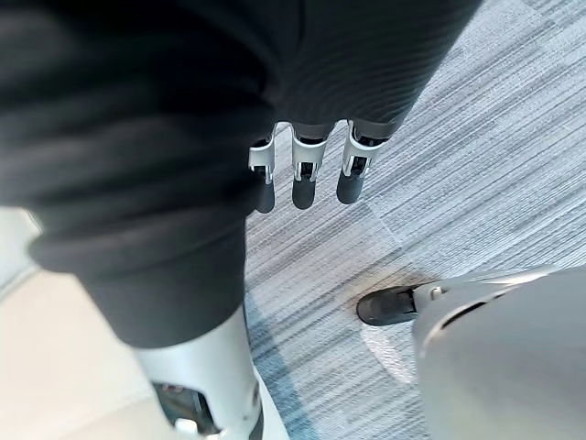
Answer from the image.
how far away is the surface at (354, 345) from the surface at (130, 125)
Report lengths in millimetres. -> It comes to 590mm.
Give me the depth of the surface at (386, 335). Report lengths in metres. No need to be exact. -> That's 0.54m.
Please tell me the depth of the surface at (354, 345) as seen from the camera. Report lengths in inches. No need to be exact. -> Close to 22in.
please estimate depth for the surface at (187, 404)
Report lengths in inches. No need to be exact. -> Approximately 3in.
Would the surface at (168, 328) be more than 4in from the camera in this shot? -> No
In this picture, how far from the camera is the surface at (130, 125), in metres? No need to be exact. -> Roughly 0.04m.
